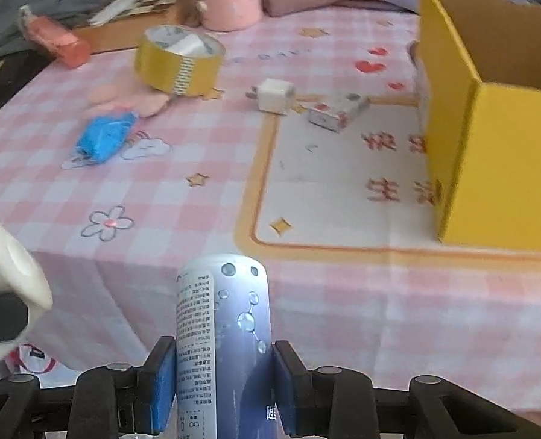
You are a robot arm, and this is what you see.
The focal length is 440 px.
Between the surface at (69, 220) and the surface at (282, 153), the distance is 17.5 centimeters.
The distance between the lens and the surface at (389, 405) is 8.7 centimeters.
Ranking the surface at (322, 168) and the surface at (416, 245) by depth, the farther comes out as the surface at (322, 168).
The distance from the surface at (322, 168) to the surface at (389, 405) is 26.7 centimeters.
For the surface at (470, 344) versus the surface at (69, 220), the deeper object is the surface at (69, 220).
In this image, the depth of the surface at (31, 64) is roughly 57.3 centimeters.
